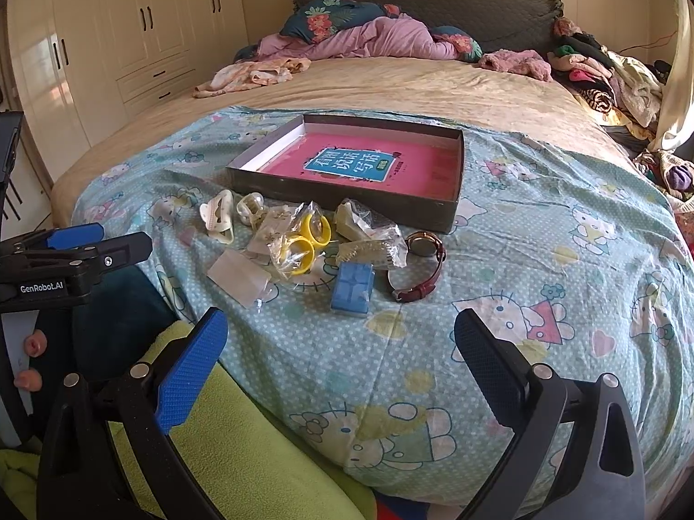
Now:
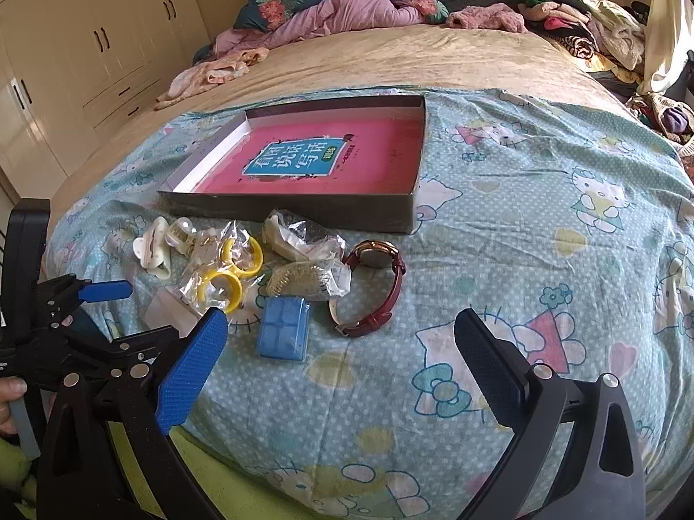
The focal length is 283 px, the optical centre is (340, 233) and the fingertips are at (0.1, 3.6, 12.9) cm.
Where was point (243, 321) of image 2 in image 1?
[310, 283]
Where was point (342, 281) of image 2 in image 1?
[402, 257]
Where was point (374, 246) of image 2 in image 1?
[425, 236]
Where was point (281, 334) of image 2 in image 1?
[354, 289]
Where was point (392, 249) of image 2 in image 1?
[438, 240]
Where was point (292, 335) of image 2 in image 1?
[364, 290]
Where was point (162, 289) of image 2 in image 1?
[230, 250]
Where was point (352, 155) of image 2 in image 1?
[401, 169]
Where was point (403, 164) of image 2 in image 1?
[443, 182]
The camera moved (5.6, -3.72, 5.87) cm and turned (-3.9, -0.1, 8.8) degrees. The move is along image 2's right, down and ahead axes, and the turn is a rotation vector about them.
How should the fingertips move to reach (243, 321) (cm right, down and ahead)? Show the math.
Match in image 1: (310, 283)
Lens distortion: too large to triangulate
Depth by eye ≈ 21.1 cm
Right of the camera ≈ -7.8 cm
Down from the camera ≈ 7.1 cm
Offset = (right, down, depth) − fingertips = (-7.8, 7.1, 21.1) − (0.1, 3.6, 12.9) = (-7.9, 3.5, 8.2) cm
Between the fingers? no
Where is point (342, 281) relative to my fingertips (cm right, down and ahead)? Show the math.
Match in image 1: (402, 257)
Lens distortion: small
Corrected for the turn = (402, 257) rotated by (3.9, 0.1, -8.8) degrees = (404, 228)
Shift in x = 404 − 342 = 62 px
Pixels from centre = 404 − 340 = 64 px
Depth = (focal length × move right − pixels from centre × move ahead) / shift = (283 × 5.6 − 64 × 5.87) / 62 = (1584.8 − 375.68) / 62 = 1209.12 / 62 = 19.5 cm
Right of the camera = (x − centre x) × depth / focal length = (342 − 340) × 19.5 / 283 = 0.1 cm
Down from the camera = (y − centre y) × depth / focal length = (281 − 233) × 19.5 / 283 = 3.3 cm
Offset = (right, down, depth) − fingertips = (0.1, 3.3, 19.5) − (0.1, 3.6, 12.9) = (0.0, -0.3, 6.6) cm
Between the fingers? no
